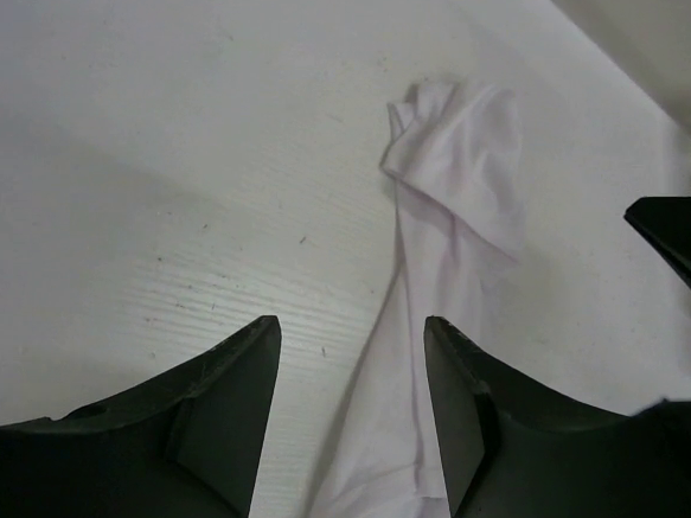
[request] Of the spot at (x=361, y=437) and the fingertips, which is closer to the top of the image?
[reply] the fingertips
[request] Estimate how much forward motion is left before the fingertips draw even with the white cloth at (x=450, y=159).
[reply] 17.9 cm
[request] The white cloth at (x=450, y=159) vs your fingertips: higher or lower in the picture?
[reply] higher
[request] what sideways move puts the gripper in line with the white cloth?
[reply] 6.3 cm right
